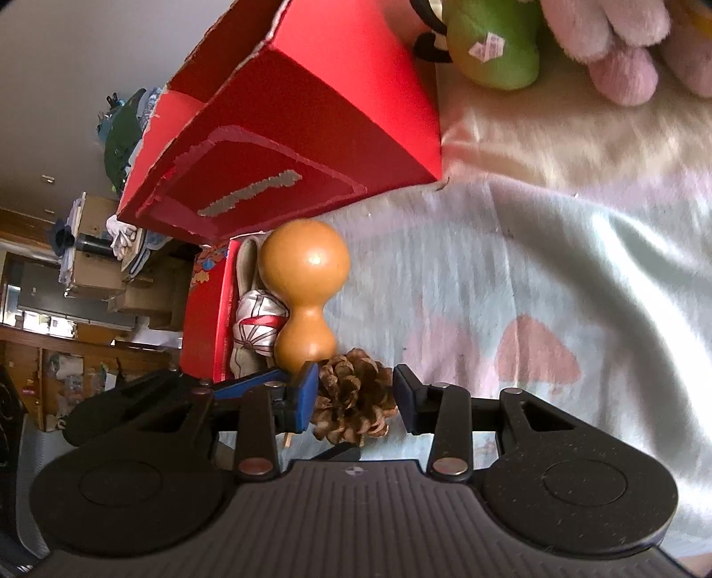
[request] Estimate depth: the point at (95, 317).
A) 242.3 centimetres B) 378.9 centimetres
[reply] A) 242.3 centimetres
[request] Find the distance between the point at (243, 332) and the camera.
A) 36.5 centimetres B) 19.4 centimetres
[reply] B) 19.4 centimetres
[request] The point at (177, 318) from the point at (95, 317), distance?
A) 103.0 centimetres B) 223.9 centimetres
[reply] B) 223.9 centimetres
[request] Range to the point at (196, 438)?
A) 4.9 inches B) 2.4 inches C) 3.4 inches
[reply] B) 2.4 inches
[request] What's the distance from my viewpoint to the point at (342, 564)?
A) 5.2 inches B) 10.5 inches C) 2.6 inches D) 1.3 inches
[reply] D) 1.3 inches
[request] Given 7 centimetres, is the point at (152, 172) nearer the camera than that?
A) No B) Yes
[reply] A) No
